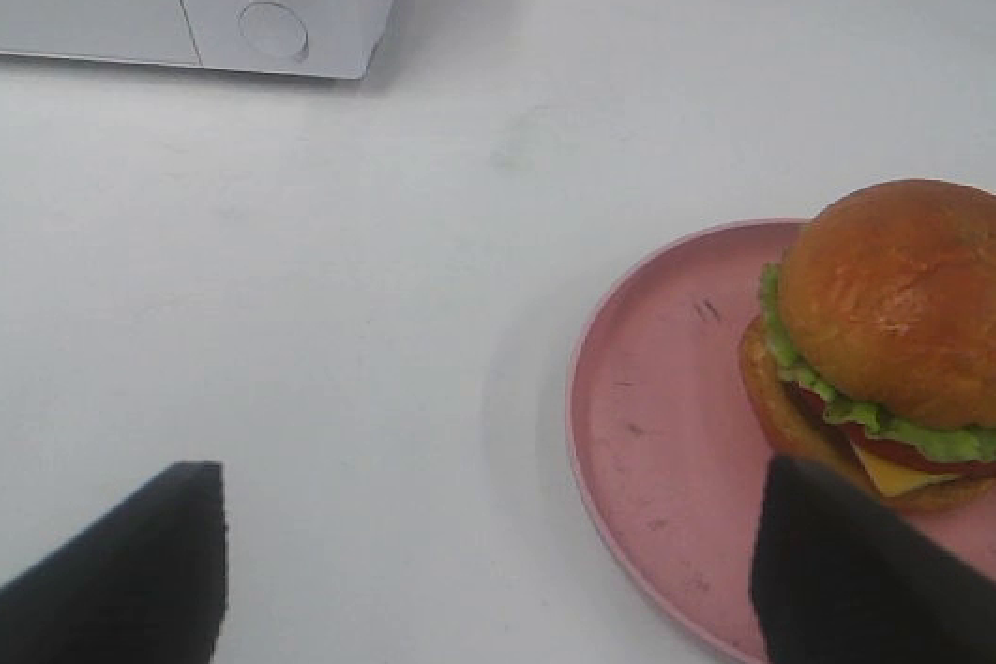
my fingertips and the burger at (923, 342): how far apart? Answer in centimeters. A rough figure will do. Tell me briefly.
approx 22 cm
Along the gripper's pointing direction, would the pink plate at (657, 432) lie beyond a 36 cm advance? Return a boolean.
false
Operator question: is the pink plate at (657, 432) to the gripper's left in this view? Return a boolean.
false
